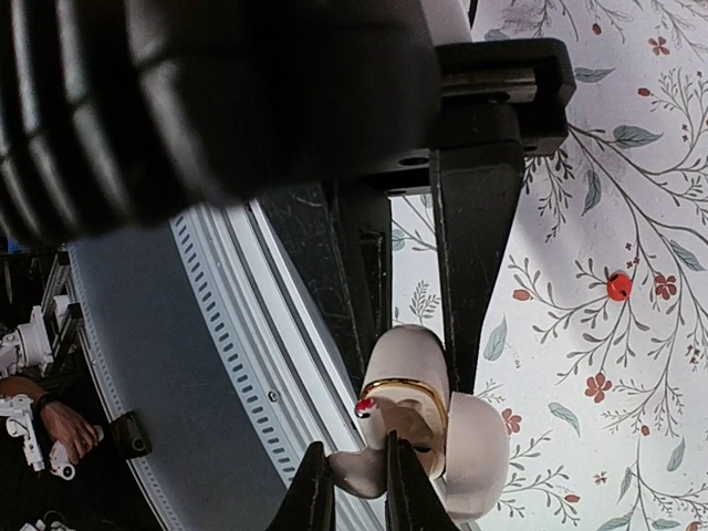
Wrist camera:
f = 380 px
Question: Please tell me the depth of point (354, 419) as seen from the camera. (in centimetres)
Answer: 28.0

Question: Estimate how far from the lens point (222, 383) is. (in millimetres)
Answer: 355

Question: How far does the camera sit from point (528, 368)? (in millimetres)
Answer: 213

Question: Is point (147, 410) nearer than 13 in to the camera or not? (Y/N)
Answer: N

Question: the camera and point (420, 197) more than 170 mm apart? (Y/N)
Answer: Y

